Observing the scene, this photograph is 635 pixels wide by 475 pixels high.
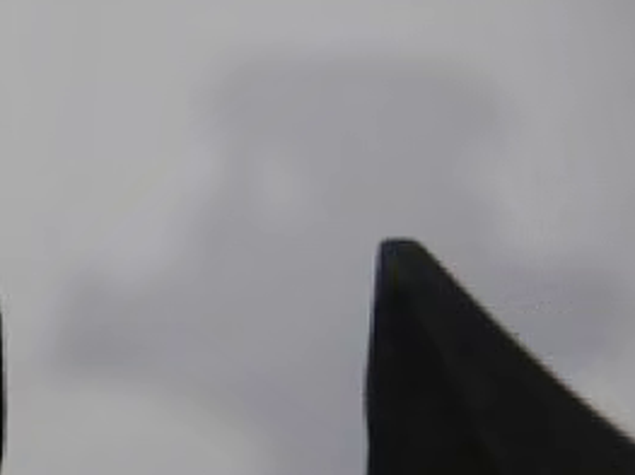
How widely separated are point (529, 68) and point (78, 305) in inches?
7.72

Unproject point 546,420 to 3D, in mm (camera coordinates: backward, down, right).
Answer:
(-89, 13, 16)

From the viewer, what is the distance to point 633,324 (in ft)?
1.35

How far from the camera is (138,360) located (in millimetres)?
377

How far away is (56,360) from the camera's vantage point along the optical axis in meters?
0.37

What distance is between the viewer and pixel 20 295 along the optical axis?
0.38m

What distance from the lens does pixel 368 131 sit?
17.07 inches

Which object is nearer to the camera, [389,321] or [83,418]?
[389,321]

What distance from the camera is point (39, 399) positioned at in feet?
1.20

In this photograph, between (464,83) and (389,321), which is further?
(464,83)

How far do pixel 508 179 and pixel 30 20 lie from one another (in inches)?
7.29

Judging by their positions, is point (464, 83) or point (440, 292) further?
point (464, 83)

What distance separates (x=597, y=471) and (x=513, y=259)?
13.27 inches

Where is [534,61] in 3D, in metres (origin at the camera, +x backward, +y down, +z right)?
(-0.461, -0.068, 0.083)

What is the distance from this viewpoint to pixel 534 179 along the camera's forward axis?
17.11 inches

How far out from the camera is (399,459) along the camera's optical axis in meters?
0.11

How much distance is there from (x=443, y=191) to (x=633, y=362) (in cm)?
8.2

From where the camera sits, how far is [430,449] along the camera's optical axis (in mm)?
98

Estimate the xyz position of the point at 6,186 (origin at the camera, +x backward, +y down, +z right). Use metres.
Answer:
(-0.398, -0.017, -0.106)

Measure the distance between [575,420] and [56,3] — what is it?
0.38 m

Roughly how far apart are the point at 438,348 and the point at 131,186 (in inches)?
12.52
